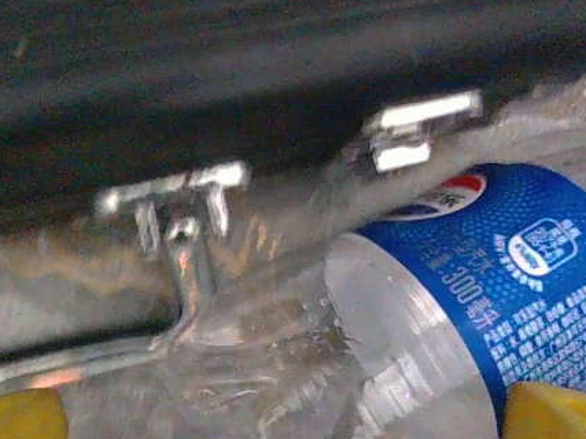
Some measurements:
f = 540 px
Relative to the blue-label bottle near column 500, row 297, is the box near column 212, row 8 on the left or the right in the image?
Answer:
Left.
Should the gripper move down or up in the image if it needs to back off from the box near column 212, row 8?
Answer:
Down.
in the photo, does the box near column 212, row 8 have to go down or up to get to the blue-label bottle near column 500, row 297?
Answer:
Down.
